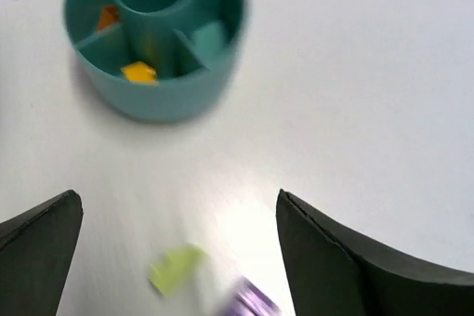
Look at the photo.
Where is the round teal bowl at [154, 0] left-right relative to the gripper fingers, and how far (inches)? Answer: left 1.1 in
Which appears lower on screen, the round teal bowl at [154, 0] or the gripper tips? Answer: the gripper tips
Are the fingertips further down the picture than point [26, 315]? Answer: no
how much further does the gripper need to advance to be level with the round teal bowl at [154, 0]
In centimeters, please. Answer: ~22.5 cm
